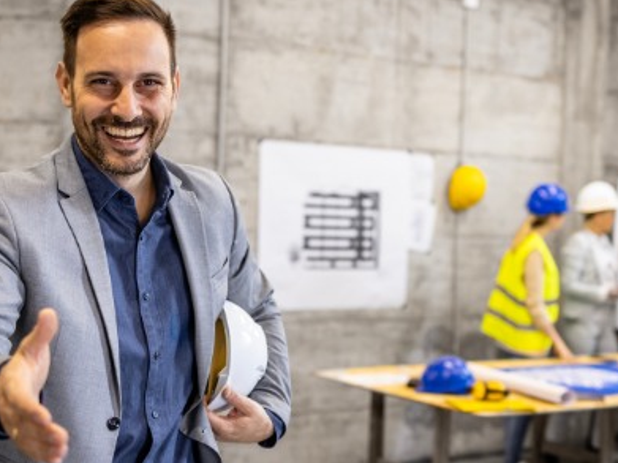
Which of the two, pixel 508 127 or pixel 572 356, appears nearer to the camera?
pixel 572 356

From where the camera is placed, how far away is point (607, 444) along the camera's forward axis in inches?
202

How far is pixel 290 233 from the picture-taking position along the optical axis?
19.4 ft

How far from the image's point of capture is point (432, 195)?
21.5 ft

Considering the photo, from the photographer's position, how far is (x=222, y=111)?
5682 millimetres

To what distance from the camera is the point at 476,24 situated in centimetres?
673

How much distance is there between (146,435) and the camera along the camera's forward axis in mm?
1507

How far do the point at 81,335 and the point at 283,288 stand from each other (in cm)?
453

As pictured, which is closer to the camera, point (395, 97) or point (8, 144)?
point (8, 144)

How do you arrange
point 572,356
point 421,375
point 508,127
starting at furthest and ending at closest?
point 508,127 → point 572,356 → point 421,375

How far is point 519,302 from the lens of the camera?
574cm

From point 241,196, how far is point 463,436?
242 cm

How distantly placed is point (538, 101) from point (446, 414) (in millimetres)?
3306

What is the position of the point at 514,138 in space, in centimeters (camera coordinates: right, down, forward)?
(147, -66, 692)

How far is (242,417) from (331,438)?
4.65 metres

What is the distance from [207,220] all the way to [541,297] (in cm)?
417

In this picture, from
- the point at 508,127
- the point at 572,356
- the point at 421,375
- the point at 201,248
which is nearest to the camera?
the point at 201,248

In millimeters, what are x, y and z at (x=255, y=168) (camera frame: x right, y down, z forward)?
(-317, -374, 5824)

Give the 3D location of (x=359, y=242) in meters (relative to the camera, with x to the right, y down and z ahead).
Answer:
(0.32, 0.07, 6.20)

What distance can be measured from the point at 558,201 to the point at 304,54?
178cm

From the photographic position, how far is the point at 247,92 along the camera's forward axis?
5805 millimetres

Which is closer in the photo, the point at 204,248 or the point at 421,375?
the point at 204,248

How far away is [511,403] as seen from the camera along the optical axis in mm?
4382
